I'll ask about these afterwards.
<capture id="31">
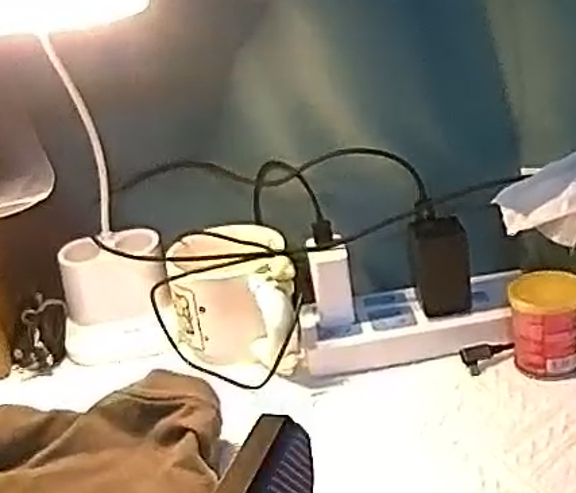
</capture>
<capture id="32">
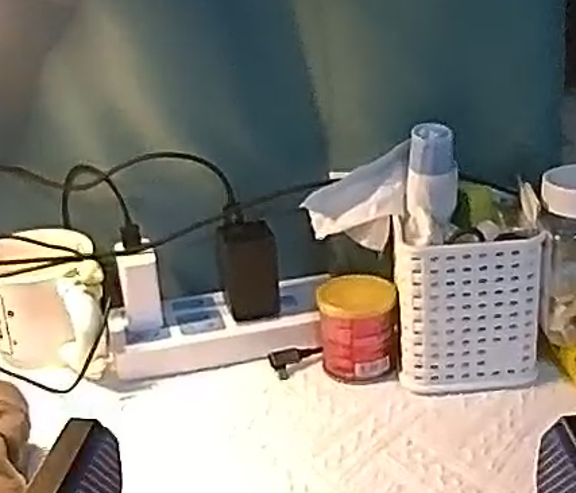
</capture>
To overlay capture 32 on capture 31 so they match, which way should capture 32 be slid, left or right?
right

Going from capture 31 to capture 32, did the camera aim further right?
yes

